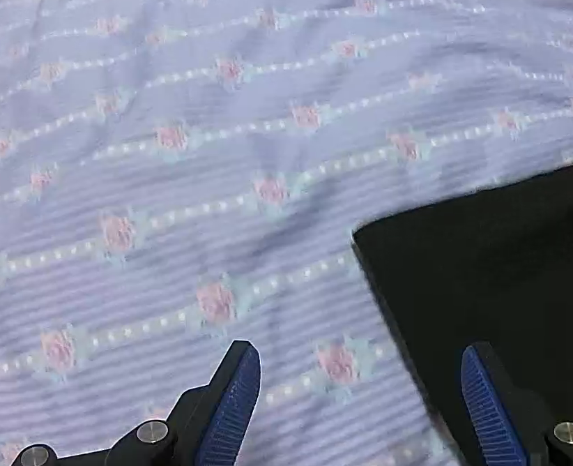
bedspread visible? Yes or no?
Yes.
